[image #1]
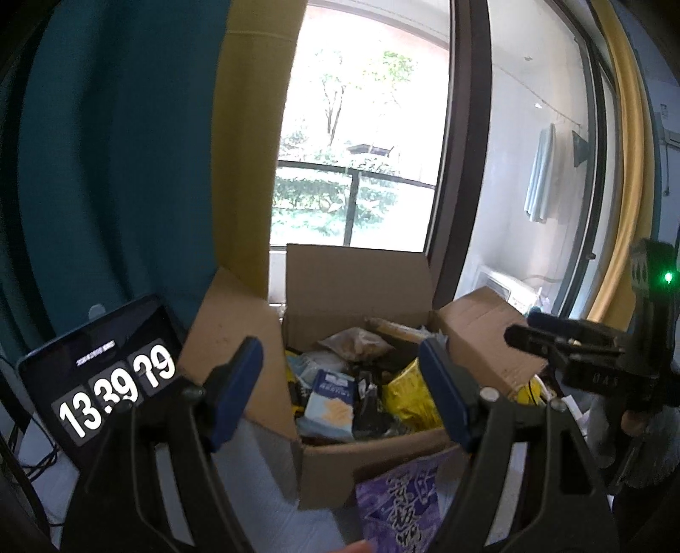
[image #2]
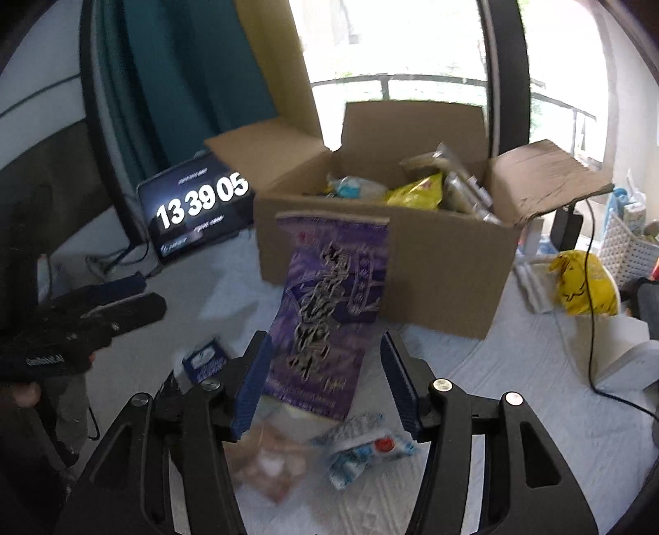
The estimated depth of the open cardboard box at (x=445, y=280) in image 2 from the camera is 205 mm.
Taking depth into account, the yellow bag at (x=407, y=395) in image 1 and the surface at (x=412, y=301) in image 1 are 198 mm apart.
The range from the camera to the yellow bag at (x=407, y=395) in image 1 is 282 mm.
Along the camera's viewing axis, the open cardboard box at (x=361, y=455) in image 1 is 181 mm out.
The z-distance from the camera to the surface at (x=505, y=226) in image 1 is 2076 mm.
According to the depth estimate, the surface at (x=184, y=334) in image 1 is 310 mm from the camera.
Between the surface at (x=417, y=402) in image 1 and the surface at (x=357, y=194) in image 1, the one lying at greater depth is the surface at (x=357, y=194) in image 1.
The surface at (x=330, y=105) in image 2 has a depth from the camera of 1647 mm.
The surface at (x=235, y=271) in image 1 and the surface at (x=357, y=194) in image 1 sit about 1687 mm from each other.
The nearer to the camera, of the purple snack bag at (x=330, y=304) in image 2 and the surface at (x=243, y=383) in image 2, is the surface at (x=243, y=383) in image 2.
